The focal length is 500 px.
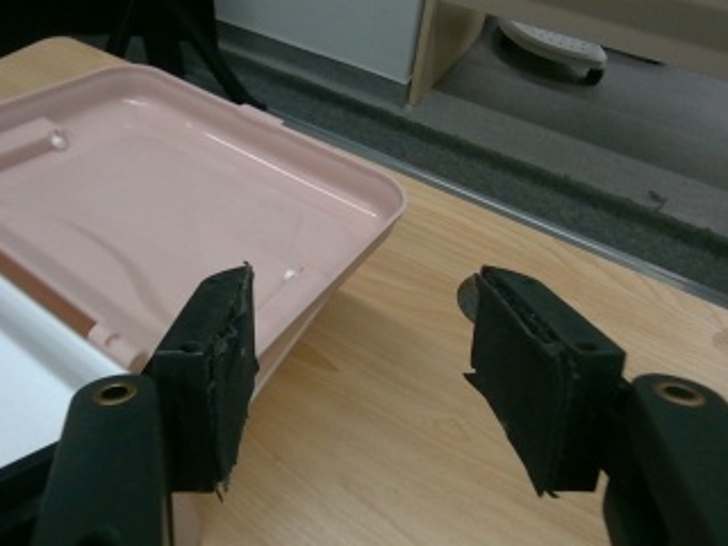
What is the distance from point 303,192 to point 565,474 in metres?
0.22

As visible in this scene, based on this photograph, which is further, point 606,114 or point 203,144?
point 606,114

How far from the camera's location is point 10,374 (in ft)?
0.55

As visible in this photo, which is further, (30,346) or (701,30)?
(701,30)

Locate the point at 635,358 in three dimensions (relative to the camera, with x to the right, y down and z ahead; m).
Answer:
(0.171, 0.054, 0.327)

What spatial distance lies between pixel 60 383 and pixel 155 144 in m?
0.16

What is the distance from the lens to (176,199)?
255mm

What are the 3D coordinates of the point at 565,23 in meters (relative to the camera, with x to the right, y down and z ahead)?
(0.477, -0.595, 1.214)

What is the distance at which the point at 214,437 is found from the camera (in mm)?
70

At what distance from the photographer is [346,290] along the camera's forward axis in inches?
13.36

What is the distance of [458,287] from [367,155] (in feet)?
3.53

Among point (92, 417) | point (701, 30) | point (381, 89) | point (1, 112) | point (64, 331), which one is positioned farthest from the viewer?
point (381, 89)

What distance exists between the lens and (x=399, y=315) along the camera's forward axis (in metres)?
0.33

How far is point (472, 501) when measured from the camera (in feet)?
0.85

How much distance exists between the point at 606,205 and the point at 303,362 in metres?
1.23

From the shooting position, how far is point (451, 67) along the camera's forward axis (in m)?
1.70

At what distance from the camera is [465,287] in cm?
35.2

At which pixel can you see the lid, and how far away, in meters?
(128, 205), 0.246 meters
